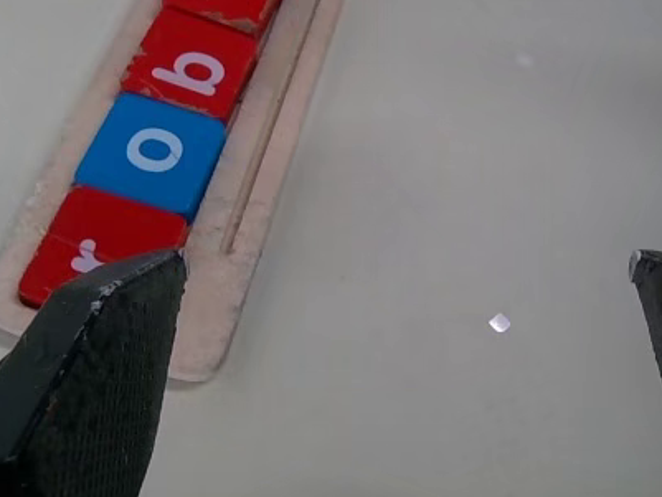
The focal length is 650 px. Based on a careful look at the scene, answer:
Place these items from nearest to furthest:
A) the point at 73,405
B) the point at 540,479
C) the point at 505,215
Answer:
the point at 73,405
the point at 540,479
the point at 505,215

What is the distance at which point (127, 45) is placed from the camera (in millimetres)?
194

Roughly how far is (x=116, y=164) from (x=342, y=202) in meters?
0.060

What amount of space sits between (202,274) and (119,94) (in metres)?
0.060

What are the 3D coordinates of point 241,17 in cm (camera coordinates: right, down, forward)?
(-2.7, -6.9, 19.3)

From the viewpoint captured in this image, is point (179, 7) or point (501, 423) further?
point (179, 7)

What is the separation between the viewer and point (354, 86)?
19.5cm

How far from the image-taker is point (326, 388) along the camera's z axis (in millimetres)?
154

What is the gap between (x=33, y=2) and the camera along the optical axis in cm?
19.9

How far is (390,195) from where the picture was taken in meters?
0.180

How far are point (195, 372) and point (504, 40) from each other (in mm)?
145

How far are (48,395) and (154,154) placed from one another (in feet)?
0.386

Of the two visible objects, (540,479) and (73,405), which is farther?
(540,479)

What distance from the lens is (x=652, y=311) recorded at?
93 mm

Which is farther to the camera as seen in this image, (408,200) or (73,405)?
(408,200)

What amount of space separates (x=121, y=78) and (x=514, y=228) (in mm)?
117

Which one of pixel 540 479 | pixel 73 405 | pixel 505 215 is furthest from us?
pixel 505 215

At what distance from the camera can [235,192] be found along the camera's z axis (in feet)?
0.557

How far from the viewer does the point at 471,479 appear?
0.147 meters

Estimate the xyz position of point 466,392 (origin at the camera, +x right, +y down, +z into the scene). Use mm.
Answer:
(33, 35, 157)

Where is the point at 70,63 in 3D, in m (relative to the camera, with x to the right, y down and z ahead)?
(-0.077, -0.055, 0.191)

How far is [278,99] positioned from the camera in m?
0.186
